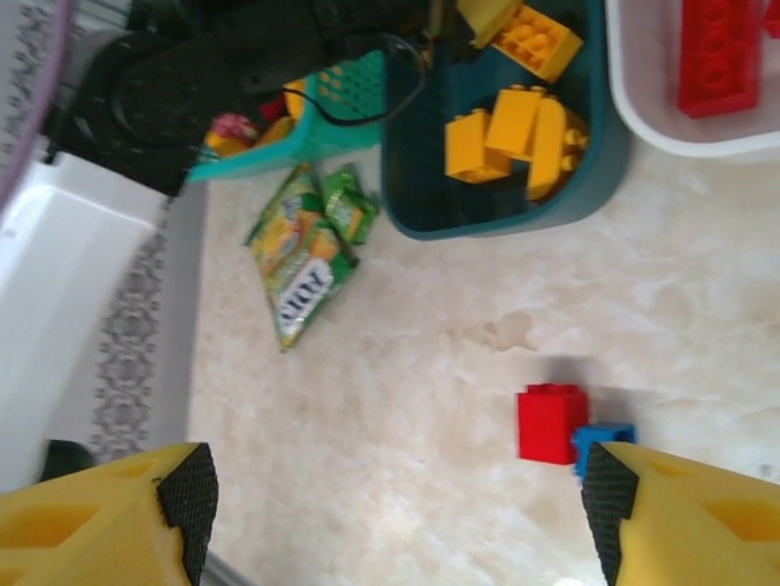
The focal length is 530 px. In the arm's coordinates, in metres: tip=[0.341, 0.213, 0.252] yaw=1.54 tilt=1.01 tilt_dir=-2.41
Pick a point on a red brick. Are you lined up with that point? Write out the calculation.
Red brick: at (552, 423)
Where the gripper would land, going straight down: (763, 409)
Gap right in the picture ≈ -0.096 m
Gap up in the picture ≈ -0.009 m
Picture right, in the arm's axes = (cos(yaw), sin(yaw)) = (cos(1.54), sin(1.54)) = (0.031, 1.000)
Picture up, in the arm's axes = (-sin(yaw), cos(yaw)) = (-1.000, 0.031)
Move = gap right × picture right + gap up × picture up = -0.096 × (0.031, 1.000) + (-0.009) × (-1.000, 0.031) = (0.006, -0.096) m
Target = tip + move = (0.341, 0.213) + (0.006, -0.096) = (0.347, 0.117) m
Length of the move = √(0.006² + (-0.096)²) = 0.096 m
Lined up (within 0.02 m)? 0.096 ≥ 0.02, so no
